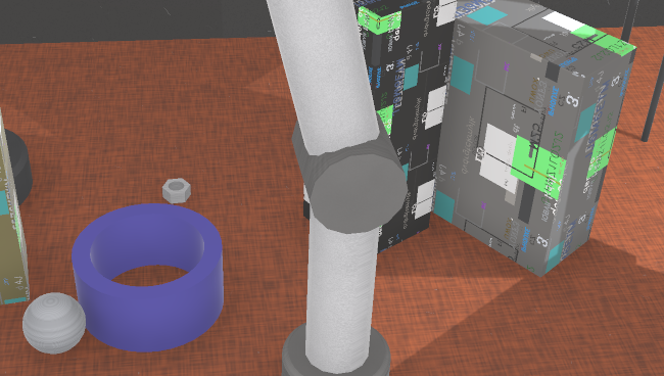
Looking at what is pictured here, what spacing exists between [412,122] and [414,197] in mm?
73

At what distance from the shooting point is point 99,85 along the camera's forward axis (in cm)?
94.4

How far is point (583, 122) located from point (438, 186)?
0.149m

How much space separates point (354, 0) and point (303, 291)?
0.214 meters

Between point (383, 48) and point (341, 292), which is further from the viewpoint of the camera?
point (383, 48)

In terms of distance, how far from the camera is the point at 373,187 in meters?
0.527

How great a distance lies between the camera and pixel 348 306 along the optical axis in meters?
0.588

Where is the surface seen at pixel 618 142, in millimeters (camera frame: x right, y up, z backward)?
(258, 41, -903)

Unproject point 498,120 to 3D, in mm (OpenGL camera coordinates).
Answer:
(118, 48, -717)

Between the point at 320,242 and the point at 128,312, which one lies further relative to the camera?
the point at 128,312

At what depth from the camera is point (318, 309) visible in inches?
23.46

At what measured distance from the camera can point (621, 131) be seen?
3.012ft

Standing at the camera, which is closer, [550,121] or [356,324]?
[356,324]

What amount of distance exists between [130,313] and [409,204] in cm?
22.5

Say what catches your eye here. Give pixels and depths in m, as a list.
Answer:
- ball (54, 323): 0.649 m
- nut (176, 190): 0.819 m

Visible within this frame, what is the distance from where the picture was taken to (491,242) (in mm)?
774

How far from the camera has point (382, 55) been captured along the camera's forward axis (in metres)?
0.655

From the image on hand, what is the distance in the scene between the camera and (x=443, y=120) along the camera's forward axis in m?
0.757
